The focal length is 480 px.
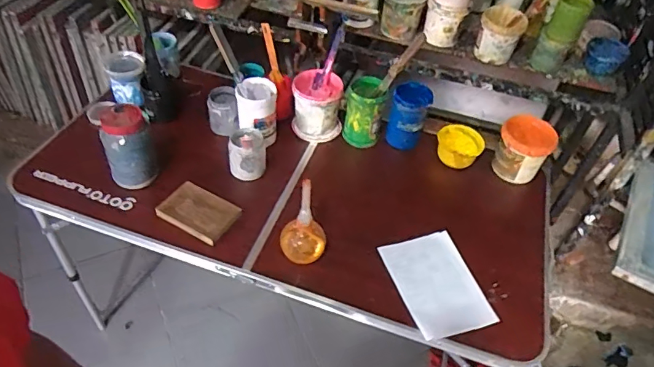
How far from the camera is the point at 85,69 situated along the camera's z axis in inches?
65.15

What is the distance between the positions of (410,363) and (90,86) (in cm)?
143.9

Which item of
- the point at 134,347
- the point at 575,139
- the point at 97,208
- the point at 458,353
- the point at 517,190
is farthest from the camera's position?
the point at 575,139

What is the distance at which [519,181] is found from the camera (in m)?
1.177

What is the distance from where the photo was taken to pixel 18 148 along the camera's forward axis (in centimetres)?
185.6

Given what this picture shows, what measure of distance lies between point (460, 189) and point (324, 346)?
0.697 meters

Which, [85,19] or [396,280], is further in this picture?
[85,19]

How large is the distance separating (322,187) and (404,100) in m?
0.293

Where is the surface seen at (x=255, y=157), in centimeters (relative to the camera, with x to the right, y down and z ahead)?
(-16.1, -5.9, 107.6)

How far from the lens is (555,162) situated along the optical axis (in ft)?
5.805

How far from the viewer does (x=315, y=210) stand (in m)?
1.155

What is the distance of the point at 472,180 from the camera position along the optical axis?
120.1 cm

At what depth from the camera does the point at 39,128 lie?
183.4 cm

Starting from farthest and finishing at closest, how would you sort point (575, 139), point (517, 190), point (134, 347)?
point (575, 139) → point (134, 347) → point (517, 190)

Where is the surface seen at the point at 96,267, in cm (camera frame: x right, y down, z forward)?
(-75.9, 27.9, 158.1)

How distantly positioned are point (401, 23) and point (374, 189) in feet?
1.677

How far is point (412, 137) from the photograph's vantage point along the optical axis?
1.238 meters

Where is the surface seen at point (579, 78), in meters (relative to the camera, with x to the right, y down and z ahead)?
(0.728, -0.304, 1.385)

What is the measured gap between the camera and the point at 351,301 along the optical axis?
948 millimetres

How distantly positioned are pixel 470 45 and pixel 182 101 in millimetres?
883

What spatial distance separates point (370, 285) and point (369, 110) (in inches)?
16.64
